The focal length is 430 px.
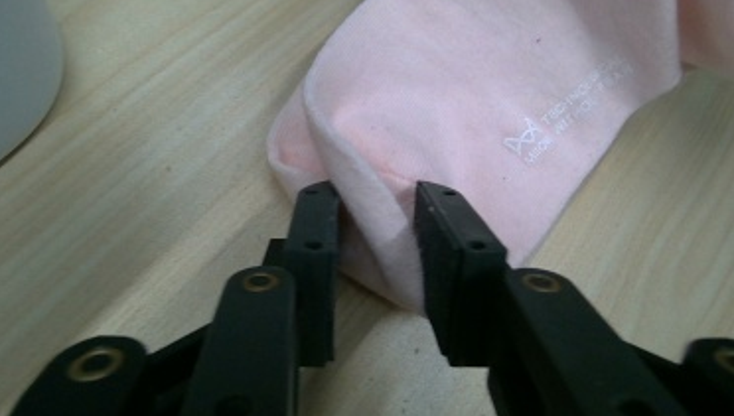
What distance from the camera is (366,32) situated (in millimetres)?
112

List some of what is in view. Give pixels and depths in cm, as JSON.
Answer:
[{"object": "pink sock", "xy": [482, 91], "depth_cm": 12.2}]

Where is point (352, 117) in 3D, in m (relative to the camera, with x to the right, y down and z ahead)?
(-0.004, -0.022, 0.105)

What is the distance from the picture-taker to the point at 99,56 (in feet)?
0.373

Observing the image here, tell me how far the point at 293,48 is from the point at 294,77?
0.033 ft

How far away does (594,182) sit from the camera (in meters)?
0.142

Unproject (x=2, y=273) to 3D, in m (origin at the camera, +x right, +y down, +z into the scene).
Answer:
(-0.084, 0.015, 0.093)

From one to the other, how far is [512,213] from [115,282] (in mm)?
101

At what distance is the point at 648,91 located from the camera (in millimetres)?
140

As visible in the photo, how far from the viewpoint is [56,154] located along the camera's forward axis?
0.104 m

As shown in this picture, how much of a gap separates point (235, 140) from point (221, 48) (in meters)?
0.030

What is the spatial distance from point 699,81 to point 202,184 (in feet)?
0.601

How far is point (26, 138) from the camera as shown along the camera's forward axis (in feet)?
0.337

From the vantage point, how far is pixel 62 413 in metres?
0.046

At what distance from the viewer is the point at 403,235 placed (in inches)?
3.65

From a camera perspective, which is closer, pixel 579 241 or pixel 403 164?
pixel 403 164

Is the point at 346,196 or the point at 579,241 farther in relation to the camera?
the point at 579,241

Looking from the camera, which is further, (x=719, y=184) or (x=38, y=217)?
(x=719, y=184)
